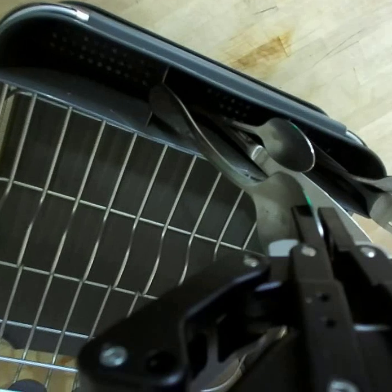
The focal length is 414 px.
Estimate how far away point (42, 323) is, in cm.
45.6
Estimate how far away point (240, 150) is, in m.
0.314
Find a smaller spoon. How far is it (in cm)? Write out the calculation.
Location: (288, 144)
Edges: (265, 148), (288, 120)
Span in pixels = √((288 - 265)² + (148 - 120)²) = 36 px
Real span ≈ 2.6 cm
Distance = focal length × real span / span in pixels = 414 × 2.6 / 36 = 29.9 cm
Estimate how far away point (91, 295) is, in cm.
45.2
